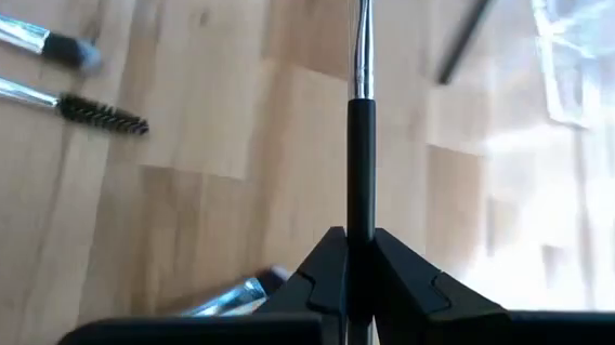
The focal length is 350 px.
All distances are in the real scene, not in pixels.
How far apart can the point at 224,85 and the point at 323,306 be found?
9.6 centimetres

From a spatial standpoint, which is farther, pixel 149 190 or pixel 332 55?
pixel 332 55

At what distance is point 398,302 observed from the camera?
0.071m

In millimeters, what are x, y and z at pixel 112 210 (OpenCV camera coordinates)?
(-60, 12, 111)

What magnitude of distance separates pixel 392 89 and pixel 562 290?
16.4 centimetres

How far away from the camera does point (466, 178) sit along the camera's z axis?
0.179 m

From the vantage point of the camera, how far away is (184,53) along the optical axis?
0.127 metres

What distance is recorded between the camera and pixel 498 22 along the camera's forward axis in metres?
0.210

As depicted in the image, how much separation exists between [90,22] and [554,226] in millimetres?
253

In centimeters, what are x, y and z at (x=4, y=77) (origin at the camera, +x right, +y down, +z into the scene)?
(-8.5, -2.7, 10.5)

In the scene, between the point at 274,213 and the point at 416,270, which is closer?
the point at 416,270

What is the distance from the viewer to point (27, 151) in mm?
104

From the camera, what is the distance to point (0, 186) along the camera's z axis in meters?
0.101

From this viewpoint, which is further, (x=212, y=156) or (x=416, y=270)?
(x=212, y=156)

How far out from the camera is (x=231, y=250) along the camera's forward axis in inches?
4.88

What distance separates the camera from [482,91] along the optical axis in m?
0.194

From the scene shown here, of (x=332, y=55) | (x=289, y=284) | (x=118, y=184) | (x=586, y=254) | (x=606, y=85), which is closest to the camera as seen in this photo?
(x=289, y=284)

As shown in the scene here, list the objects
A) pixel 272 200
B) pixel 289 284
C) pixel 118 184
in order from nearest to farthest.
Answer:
1. pixel 289 284
2. pixel 118 184
3. pixel 272 200

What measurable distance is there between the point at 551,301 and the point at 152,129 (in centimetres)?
22.8

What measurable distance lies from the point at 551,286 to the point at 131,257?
222mm

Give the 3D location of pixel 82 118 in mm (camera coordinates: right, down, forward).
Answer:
(-67, -16, 110)

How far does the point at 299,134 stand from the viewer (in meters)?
0.142

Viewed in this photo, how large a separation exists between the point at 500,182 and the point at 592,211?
0.098m
